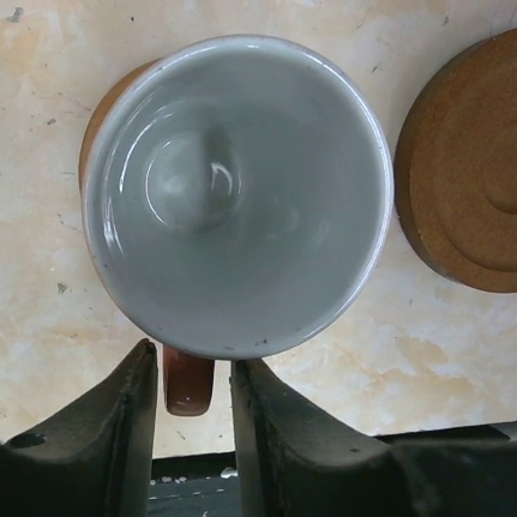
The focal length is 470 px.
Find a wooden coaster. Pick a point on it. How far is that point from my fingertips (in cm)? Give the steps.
Where the fingertips would meet: pixel (193, 349), depth: about 14.9 cm
Wooden coaster: pixel (481, 179), depth: about 19.6 cm
Ahead = object depth - fingertip depth = 19.6 - 14.9 = 4.7 cm
Right of the fingertips: about 12.2 cm
Down from the fingertips: about -6.5 cm
Straight-line distance = sqrt(ahead^2 + right^2 + down^2) = sqrt(4.7^2 + 12.2^2 + (-6.5)^2) = 14.6 cm
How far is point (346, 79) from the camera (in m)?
0.094
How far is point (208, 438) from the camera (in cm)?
22.1
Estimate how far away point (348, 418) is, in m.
0.228
